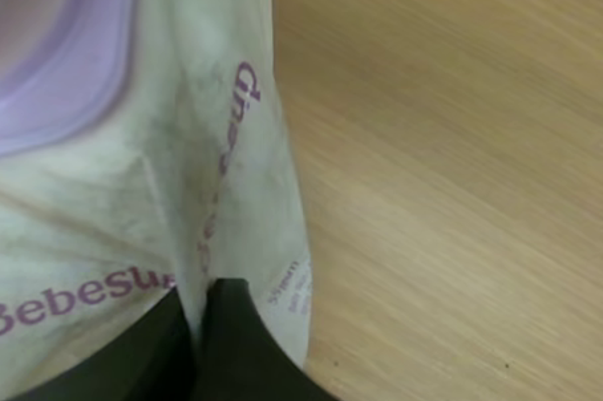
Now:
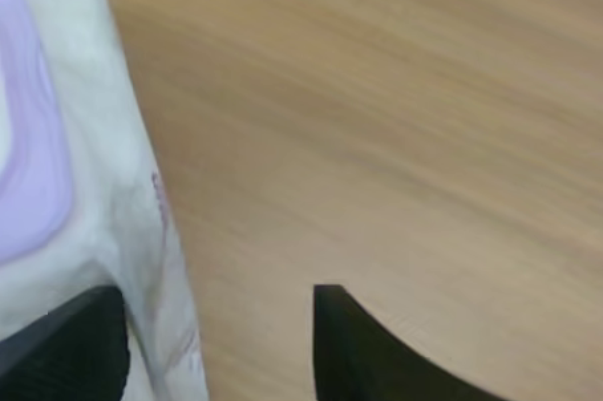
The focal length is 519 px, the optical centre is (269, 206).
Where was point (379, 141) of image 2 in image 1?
[529, 56]
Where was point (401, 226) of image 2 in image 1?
[554, 153]
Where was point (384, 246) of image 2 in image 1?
[534, 173]
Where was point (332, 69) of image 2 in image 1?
out of view
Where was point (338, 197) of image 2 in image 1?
[481, 114]
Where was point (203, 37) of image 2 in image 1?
out of view
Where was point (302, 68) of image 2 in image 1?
out of view
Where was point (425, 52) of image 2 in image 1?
out of view
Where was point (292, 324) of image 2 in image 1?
[431, 248]
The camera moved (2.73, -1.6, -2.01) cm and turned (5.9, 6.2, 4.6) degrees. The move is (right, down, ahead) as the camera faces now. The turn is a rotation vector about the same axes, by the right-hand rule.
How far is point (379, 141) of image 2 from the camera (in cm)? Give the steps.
Same point in image 1: (529, 56)
Lens distortion: small
With the camera's turn undone = (529, 56) rotated by (-5.9, -6.2, -4.6) degrees = (447, 101)
Disparity in x = 447 - 379 = 68 px
Pixels from centre = 447 - 269 = 178 px
Depth = (focal length * move right - pixels from centre * move ahead) / disparity = (519 * 2.73 - 178 * (-2.01)) / 68 = (1416.87 - (-357.78)) / 68 = 1774.65 / 68 = 26.1 cm
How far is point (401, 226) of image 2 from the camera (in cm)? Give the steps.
Same point in image 1: (554, 153)
Lens distortion: small
With the camera's turn undone = (554, 153) rotated by (-5.9, -6.2, -4.6) degrees = (480, 189)
Disparity in x = 480 - 401 = 79 px
Pixels from centre = 480 - 269 = 211 px
Depth = (focal length * move right - pixels from centre * move ahead) / disparity = (519 * 2.73 - 211 * (-2.01)) / 79 = (1416.87 - (-424.11)) / 79 = 1840.98 / 79 = 23.3 cm
